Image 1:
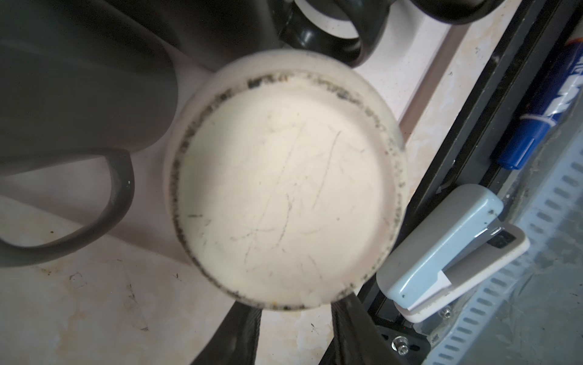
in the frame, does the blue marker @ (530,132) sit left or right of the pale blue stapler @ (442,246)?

right

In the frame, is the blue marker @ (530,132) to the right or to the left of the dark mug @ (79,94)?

right

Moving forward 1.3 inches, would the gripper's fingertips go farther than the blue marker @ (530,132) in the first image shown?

no

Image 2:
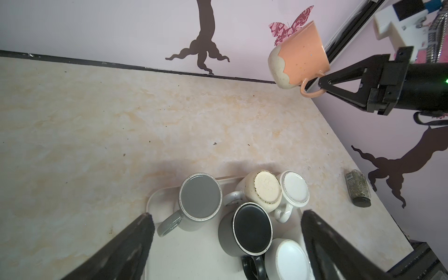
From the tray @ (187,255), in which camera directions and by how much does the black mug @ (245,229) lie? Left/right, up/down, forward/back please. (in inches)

4.3 to the right, 2.5 up, 1.2 back

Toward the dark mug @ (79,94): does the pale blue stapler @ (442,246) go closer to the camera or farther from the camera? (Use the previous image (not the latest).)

closer

